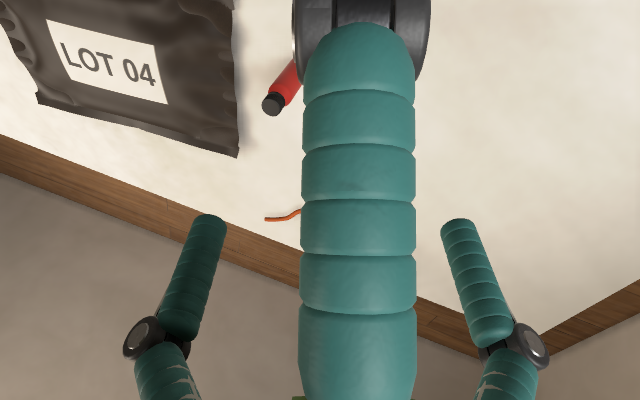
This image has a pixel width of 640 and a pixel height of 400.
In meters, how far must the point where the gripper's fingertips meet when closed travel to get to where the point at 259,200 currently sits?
0.54

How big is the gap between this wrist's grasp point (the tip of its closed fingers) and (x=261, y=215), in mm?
567

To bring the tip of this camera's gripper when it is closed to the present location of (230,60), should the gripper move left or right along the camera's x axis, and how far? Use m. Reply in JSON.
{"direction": "left", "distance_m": 0.121}

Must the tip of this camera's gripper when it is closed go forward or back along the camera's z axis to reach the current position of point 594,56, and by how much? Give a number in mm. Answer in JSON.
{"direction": "forward", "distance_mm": 235}

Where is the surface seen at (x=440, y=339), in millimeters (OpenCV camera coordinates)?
(734, 849, 2234)

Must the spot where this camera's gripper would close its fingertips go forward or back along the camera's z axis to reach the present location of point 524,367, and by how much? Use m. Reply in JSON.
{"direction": "back", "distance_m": 0.026}

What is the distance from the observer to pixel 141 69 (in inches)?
19.31

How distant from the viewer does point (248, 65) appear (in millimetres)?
478

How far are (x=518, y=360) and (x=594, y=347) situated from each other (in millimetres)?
2210

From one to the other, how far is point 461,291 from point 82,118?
0.71 m

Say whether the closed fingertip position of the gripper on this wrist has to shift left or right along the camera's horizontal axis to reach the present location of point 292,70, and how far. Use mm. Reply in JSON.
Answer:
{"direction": "left", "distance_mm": 37}

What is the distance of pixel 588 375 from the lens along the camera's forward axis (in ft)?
5.76

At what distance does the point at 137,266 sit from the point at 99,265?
0.20m

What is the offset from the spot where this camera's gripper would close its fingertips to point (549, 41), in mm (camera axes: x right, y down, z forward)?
(224, -148, 237)

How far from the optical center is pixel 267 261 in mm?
2170

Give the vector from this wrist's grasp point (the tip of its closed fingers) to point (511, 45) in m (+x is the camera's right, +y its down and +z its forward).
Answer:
(0.192, -0.149, 0.248)

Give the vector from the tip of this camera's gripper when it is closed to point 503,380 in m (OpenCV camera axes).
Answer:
(0.044, 0.060, -0.031)

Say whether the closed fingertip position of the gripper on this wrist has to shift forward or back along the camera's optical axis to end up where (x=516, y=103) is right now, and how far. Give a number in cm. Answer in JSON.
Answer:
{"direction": "forward", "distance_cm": 28.7}

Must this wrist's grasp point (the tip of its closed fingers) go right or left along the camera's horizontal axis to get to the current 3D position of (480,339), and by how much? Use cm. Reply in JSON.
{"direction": "right", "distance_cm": 4.5}

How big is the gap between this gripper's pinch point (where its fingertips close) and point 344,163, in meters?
0.09
